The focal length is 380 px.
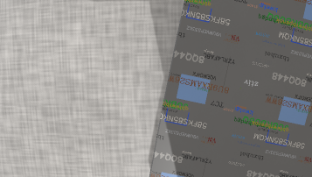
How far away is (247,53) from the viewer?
0.23m

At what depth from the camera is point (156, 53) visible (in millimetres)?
261

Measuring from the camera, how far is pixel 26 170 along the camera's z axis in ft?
0.95

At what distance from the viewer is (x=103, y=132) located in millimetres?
275

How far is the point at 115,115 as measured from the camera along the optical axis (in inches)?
10.71
